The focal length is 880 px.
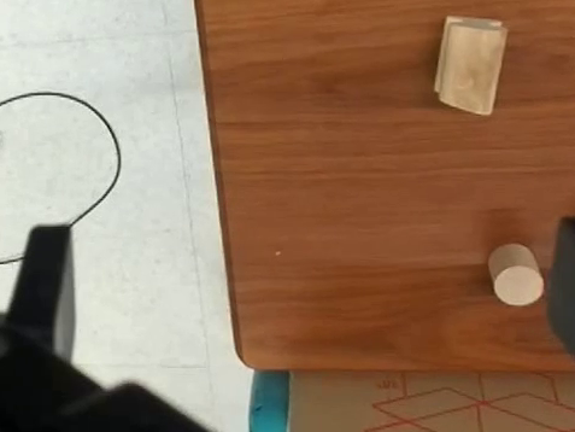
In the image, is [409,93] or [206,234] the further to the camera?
[206,234]

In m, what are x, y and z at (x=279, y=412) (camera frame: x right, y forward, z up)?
(-0.008, 0.698, -0.150)

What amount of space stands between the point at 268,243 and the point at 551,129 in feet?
0.647

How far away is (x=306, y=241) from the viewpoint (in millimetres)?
620

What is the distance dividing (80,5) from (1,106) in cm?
23.3

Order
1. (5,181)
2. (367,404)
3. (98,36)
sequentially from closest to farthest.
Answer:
1. (367,404)
2. (98,36)
3. (5,181)

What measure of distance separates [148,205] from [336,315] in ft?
2.956

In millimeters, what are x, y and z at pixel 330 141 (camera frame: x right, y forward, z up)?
(27, 589, 49)

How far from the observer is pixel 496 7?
0.547 meters

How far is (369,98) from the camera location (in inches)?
22.66

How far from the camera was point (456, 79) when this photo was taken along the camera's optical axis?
54.0cm

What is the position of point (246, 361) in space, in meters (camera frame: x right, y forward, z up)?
(-0.032, 0.669, -0.108)

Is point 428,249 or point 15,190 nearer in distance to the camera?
point 428,249

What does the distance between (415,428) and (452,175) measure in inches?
7.48

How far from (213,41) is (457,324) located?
0.846 feet

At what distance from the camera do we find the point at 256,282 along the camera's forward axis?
2.096 ft

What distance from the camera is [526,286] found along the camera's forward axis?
0.586 metres

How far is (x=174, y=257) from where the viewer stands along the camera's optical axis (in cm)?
153.7

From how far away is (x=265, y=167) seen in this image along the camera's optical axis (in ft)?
1.969

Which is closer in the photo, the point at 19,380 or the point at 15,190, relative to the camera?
the point at 19,380

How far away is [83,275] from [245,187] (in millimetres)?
1026

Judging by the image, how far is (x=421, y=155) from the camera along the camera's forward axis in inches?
23.09

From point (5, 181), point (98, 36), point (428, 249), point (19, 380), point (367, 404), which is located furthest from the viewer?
point (5, 181)
